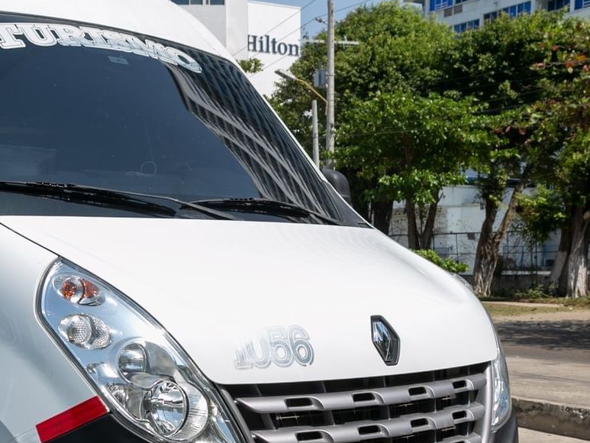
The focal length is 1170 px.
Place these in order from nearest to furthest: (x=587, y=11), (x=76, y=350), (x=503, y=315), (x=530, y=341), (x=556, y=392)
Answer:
(x=76, y=350) < (x=556, y=392) < (x=530, y=341) < (x=503, y=315) < (x=587, y=11)

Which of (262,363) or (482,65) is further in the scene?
(482,65)

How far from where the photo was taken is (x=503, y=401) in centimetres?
386

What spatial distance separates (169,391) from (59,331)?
0.34m

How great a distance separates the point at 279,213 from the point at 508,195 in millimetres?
45132

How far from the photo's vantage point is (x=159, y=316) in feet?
10.2

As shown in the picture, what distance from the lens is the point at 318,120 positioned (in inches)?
2197

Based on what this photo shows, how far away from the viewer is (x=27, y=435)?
121 inches

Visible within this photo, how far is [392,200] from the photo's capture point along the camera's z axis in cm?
2999

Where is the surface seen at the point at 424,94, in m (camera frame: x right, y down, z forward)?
(4.99, -4.91, 46.08)

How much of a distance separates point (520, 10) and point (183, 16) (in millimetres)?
63485

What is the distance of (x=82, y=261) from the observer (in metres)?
3.23

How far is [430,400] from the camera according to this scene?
3.50 metres

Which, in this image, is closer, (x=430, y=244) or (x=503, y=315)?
(x=503, y=315)

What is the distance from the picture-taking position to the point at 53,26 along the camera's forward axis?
14.3 ft

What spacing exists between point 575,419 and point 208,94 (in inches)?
174

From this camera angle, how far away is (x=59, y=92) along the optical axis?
13.5 feet

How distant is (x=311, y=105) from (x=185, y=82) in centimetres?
5141

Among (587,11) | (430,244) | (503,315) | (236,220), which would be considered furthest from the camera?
(587,11)

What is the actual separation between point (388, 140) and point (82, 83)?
24.4 metres

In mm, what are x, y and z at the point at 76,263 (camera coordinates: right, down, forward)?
(-605, 117, 3208)

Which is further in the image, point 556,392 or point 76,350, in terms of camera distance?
point 556,392

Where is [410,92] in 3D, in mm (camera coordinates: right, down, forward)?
(3281, -3705, 34099)
